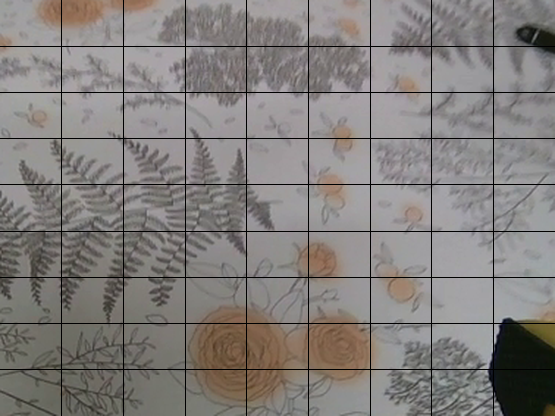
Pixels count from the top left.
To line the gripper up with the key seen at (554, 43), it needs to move 22.9cm to the right.
